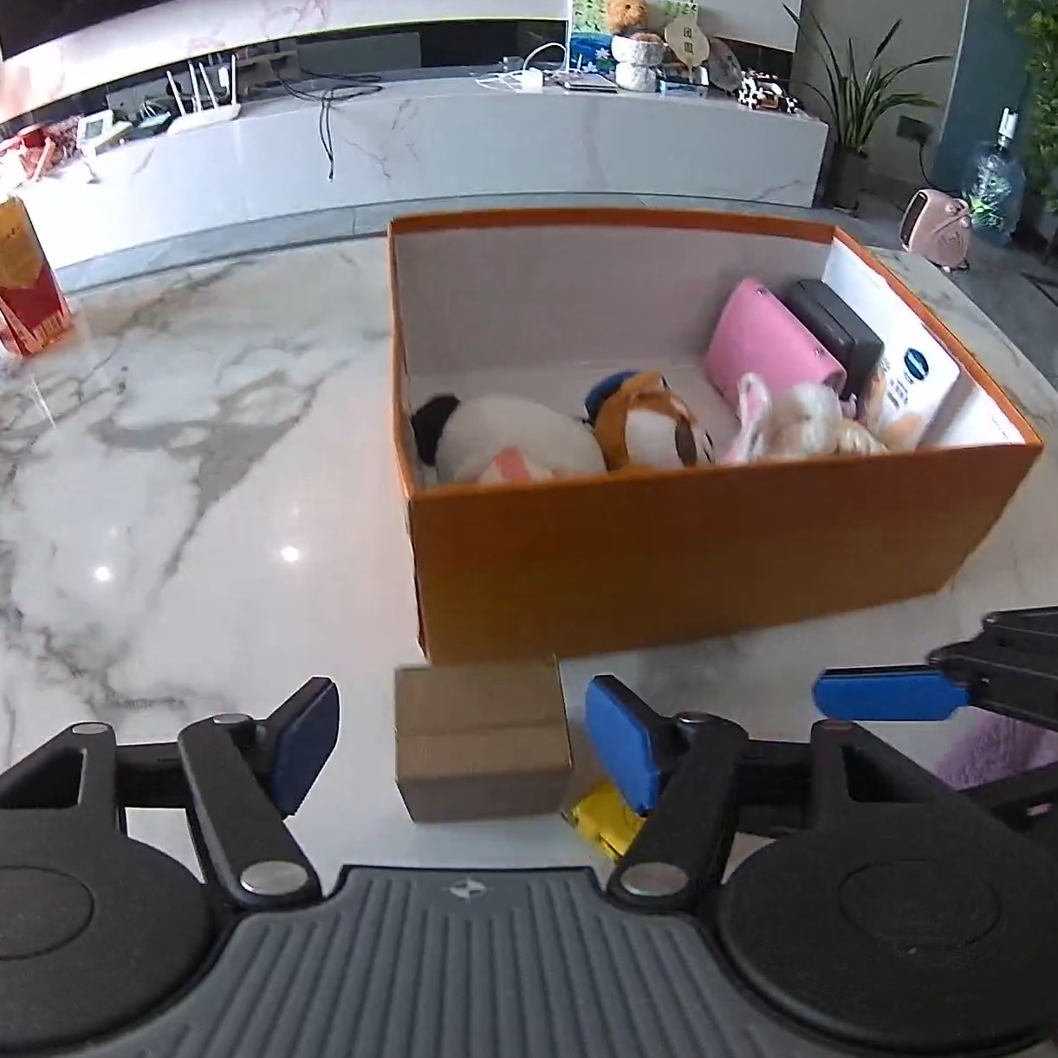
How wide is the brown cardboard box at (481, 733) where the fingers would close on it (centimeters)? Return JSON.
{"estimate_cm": 6}
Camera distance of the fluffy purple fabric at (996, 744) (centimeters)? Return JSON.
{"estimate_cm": 24}
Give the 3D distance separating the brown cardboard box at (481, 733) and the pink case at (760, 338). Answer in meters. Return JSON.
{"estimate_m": 0.29}
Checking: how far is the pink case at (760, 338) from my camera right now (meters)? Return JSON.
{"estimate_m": 0.35}
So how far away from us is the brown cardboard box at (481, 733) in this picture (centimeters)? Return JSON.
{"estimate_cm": 21}
